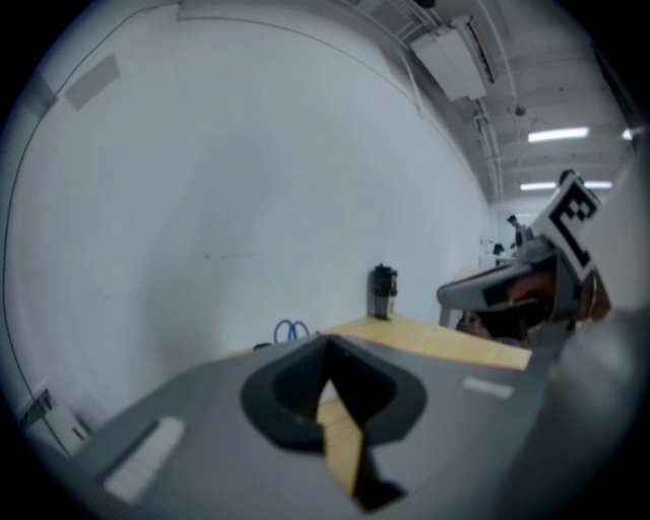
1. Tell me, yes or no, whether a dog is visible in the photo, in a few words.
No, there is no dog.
2. I'd like the distance from the camera to the surface at [307, 194]. No need to be exact.
406mm.
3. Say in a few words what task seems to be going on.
Tabletop handling with a gripper
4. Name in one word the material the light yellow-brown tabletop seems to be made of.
Wood
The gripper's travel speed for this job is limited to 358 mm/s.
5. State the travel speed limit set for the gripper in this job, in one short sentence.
The gripper's travel speed limit is 358 mm/s.
